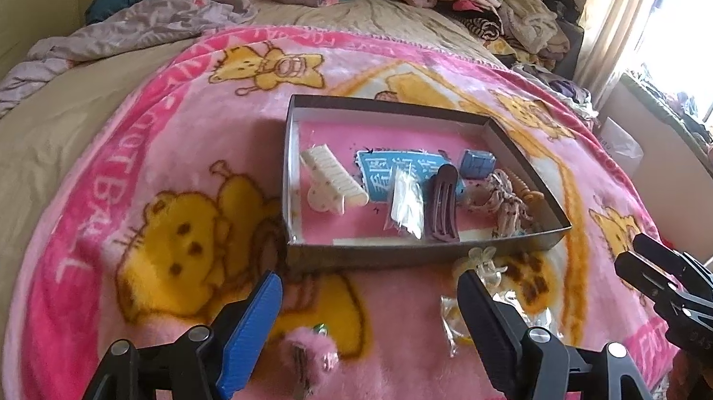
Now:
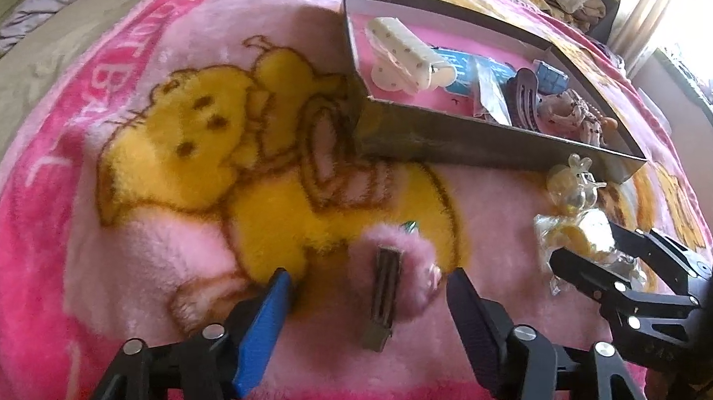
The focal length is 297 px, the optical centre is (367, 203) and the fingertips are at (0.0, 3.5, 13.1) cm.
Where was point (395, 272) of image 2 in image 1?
[303, 359]
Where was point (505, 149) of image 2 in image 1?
[406, 258]
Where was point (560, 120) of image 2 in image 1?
[477, 209]
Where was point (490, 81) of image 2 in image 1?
[404, 192]
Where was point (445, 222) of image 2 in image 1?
[355, 318]
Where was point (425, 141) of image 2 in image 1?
[335, 264]
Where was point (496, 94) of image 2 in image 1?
[408, 204]
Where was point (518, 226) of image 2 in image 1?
[419, 313]
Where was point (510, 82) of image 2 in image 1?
[433, 180]
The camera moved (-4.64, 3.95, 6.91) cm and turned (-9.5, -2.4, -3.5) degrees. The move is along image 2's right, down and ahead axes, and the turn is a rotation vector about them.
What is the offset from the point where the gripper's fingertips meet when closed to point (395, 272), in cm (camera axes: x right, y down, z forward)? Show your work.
In image 1: (303, 359)
Lens distortion: too large to triangulate
Depth ≈ 10.2 cm
Right of the camera = (x - centre x) × depth / focal length = (395 - 367) × 10.2 / 297 = 1.0 cm
Down from the camera = (y - centre y) × depth / focal length = (272 - 203) × 10.2 / 297 = 2.4 cm
Offset = (right, down, depth) - fingertips = (1.0, 2.4, 10.2) - (0.0, 3.5, 13.1) = (1.0, -1.1, -2.9) cm
Would the fingertips close on that exact spot? maybe
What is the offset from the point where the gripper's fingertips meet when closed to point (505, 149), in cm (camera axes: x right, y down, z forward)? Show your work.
In image 1: (406, 258)
Lens distortion: too large to triangulate
Depth ≈ 16.3 cm
Right of the camera ≈ 8.3 cm
Down from the camera ≈ -3.2 cm
Offset = (right, down, depth) - fingertips = (8.3, -3.2, 16.3) - (0.0, 3.5, 13.1) = (8.3, -6.7, 3.2) cm
Would the fingertips close on that exact spot? no
